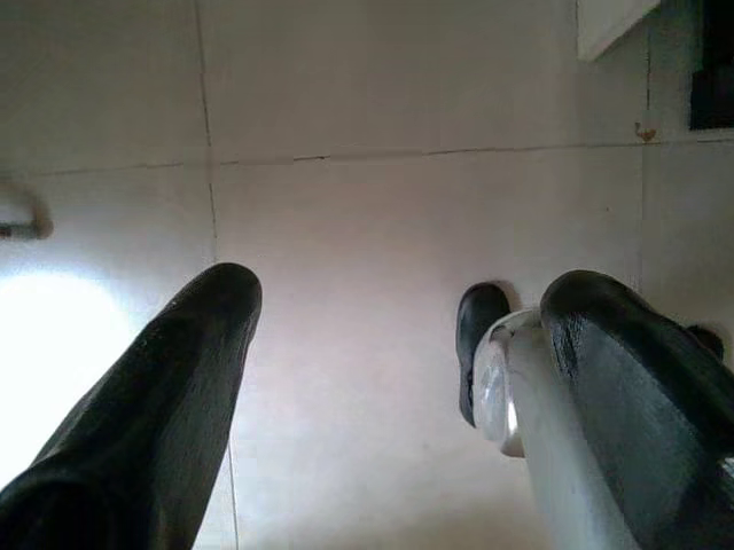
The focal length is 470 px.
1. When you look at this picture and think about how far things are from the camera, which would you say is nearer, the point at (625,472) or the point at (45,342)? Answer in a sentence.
Between the point at (625,472) and the point at (45,342), the one closer to the camera is the point at (625,472).
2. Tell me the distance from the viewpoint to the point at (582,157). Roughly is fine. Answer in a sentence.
The z-distance from the camera to the point at (582,157) is 603 mm.
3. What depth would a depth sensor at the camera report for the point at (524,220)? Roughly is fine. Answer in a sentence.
The camera is separated from the point at (524,220) by 618 mm.
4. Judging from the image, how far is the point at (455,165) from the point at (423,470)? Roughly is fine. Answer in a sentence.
The Euclidean distance from the point at (455,165) to the point at (423,470) measures 427 mm.
